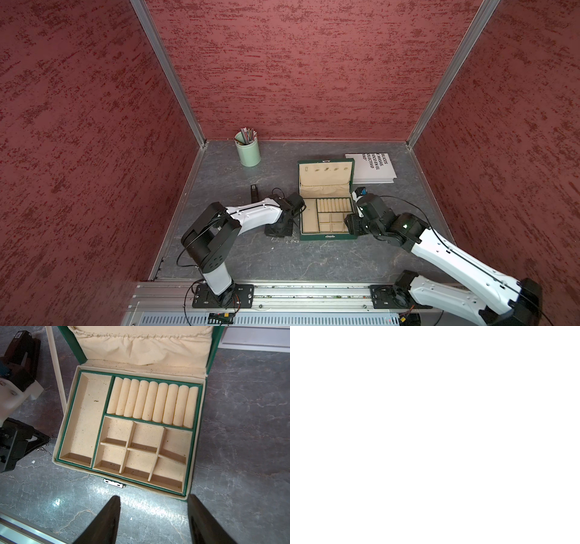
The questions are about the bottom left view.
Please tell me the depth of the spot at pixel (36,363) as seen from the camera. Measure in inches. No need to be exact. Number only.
13
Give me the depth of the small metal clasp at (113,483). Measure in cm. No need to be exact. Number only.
19
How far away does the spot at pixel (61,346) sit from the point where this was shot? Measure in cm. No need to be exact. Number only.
32
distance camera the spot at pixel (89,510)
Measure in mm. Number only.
256
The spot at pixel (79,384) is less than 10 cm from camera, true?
No
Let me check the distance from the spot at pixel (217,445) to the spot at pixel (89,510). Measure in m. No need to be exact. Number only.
0.28
